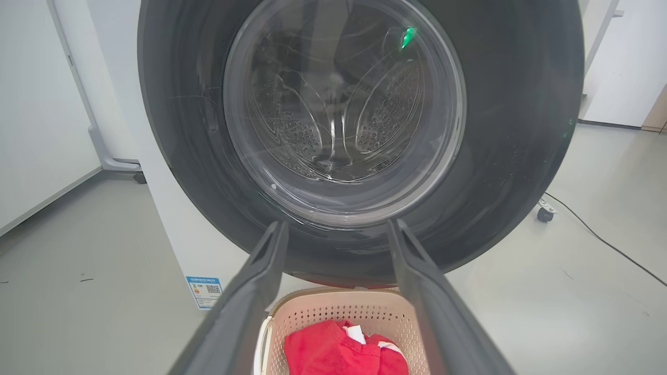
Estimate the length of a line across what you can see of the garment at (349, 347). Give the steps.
Actual size ≈ 18.6 cm
Edge pixels: (284, 347), (389, 347)
Size in the image = 389 − 284 = 105 px
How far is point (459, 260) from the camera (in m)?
0.324
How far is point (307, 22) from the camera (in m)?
0.296
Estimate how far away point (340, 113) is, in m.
0.379
